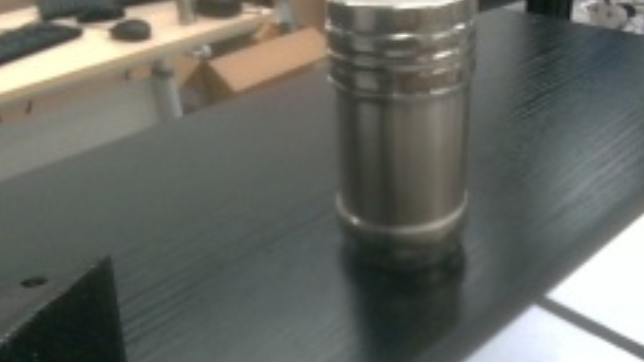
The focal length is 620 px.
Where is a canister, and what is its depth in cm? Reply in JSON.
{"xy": [400, 115], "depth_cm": 16.4}
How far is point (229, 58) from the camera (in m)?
2.22
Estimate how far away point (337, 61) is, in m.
0.16
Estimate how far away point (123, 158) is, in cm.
27.5
